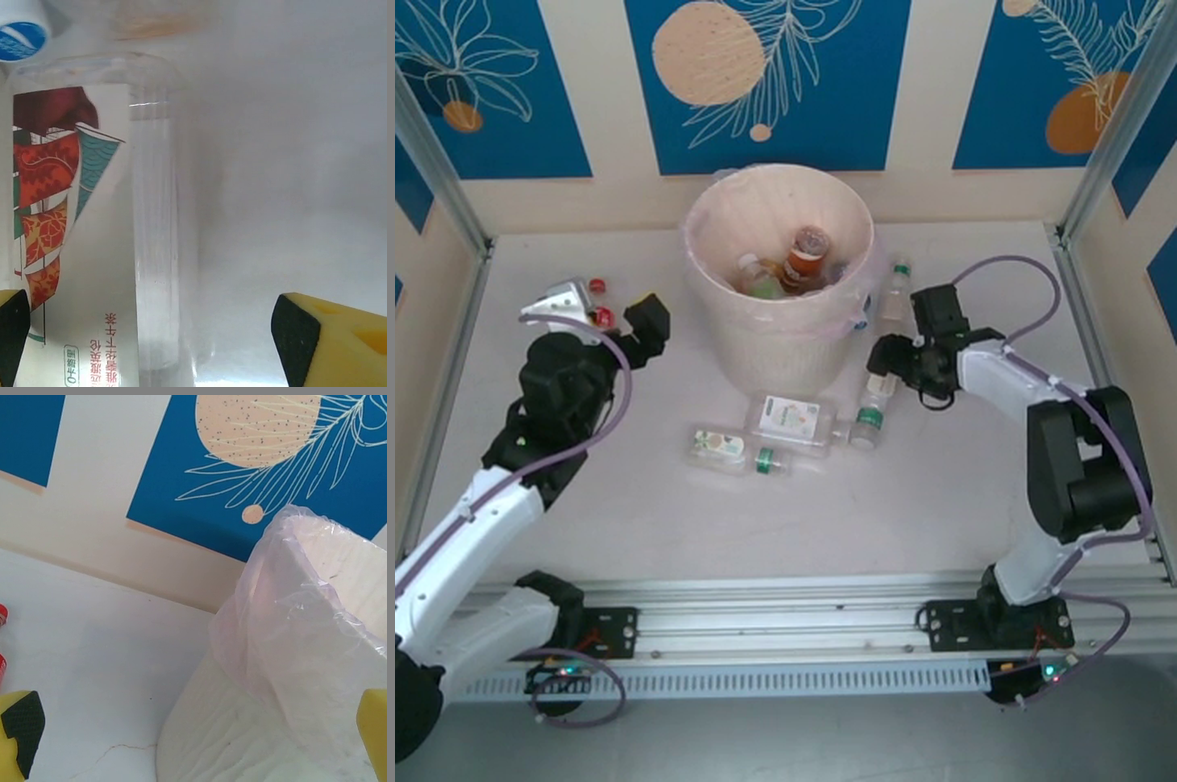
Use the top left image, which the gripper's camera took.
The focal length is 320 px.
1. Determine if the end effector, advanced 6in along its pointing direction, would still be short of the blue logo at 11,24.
no
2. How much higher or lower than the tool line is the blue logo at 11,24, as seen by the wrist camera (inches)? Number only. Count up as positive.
3.0
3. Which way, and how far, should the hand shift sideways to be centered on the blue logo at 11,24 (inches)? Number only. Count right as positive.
-2.1
